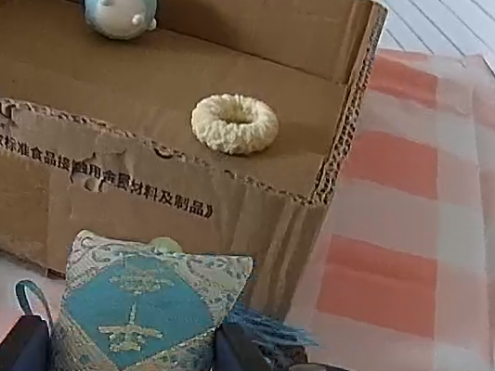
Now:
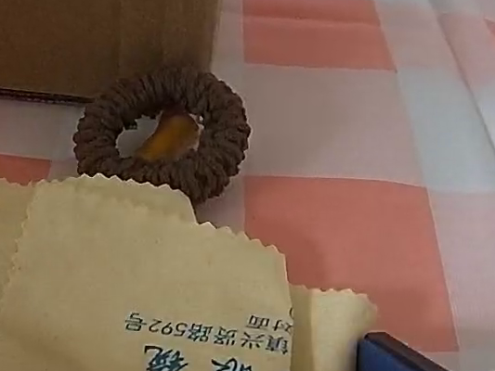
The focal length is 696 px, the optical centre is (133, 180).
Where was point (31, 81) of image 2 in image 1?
hidden
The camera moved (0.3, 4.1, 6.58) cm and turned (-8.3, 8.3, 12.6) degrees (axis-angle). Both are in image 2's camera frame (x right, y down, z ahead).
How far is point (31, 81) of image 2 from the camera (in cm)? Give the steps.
In image 1: hidden, so can't triangulate
Estimated depth: about 21.4 cm
